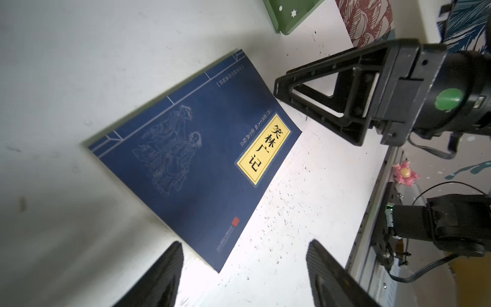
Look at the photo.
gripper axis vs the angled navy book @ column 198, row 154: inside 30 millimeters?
No
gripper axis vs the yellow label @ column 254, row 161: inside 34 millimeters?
Yes
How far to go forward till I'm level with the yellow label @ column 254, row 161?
102 millimeters.
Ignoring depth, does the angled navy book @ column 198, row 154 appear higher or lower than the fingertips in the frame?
Higher.
